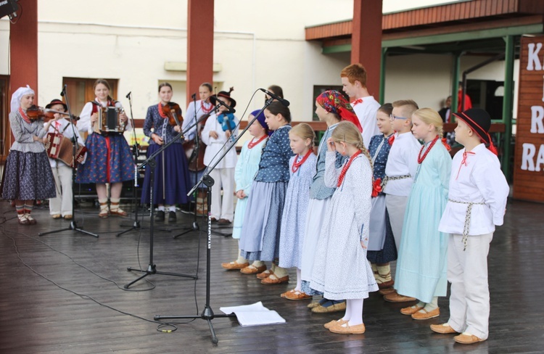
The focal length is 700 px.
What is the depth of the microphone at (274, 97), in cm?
461.7
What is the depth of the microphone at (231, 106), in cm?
612.9
